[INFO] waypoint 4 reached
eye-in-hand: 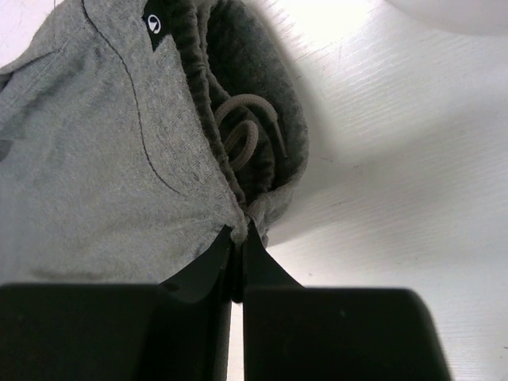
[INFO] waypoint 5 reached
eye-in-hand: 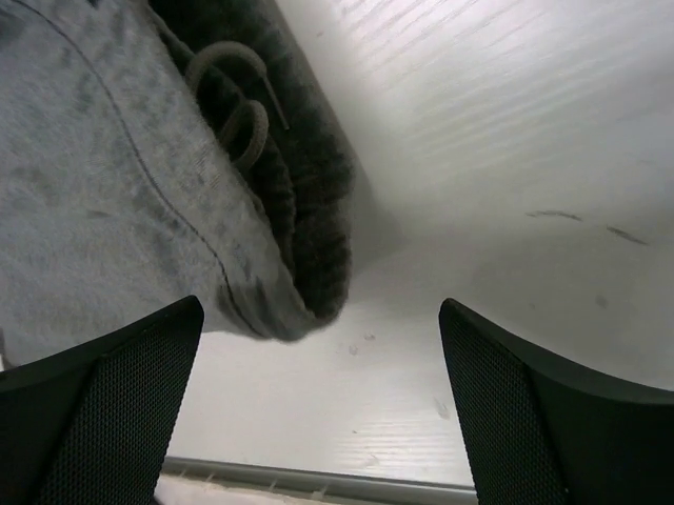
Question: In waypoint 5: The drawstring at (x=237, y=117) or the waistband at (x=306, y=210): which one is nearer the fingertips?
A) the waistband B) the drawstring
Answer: A) the waistband

